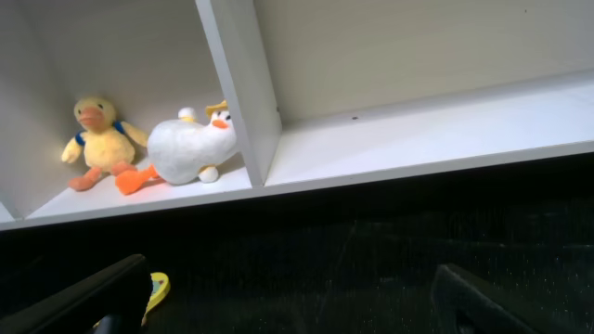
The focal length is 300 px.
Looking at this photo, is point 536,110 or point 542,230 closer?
point 542,230

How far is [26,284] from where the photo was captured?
0.40 m

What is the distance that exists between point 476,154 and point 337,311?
19.7 cm

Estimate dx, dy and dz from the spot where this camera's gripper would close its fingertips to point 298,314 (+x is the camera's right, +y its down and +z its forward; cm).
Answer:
(0.3, 10.3, 18.0)

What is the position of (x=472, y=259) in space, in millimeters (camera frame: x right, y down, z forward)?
(171, 86, 290)

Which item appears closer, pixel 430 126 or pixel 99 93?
pixel 430 126

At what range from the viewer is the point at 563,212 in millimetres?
316

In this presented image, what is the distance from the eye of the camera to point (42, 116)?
411 millimetres

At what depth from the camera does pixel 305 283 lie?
0.31 metres

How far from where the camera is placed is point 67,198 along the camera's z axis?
400 millimetres

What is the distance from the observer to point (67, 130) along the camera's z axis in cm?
44.4

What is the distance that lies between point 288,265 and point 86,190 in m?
0.30

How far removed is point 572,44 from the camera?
0.42 m

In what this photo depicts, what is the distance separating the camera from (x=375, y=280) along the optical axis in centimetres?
29.4

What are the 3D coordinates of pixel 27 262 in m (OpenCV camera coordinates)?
(-0.394, 0.136, 0.445)

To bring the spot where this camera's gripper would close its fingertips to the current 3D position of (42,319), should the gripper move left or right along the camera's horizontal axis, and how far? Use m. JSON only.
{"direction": "left", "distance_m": 0.052}

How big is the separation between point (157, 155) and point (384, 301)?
0.28 m

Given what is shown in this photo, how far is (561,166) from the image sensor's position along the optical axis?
380mm

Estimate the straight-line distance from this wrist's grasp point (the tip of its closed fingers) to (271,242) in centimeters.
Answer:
28.2

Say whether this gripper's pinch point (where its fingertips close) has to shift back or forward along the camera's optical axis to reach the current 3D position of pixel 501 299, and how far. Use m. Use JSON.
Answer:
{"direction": "back", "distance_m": 0.027}

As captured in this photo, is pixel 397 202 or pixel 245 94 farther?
pixel 397 202

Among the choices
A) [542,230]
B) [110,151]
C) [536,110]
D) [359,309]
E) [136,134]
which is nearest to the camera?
[359,309]

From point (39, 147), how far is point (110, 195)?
12.9 centimetres

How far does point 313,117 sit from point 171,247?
0.919 feet

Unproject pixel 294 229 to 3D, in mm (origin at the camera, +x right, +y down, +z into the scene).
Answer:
(-1, 76, 385)

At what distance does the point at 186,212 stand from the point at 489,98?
0.46m

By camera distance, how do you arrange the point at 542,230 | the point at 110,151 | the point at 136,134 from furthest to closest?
the point at 136,134
the point at 110,151
the point at 542,230
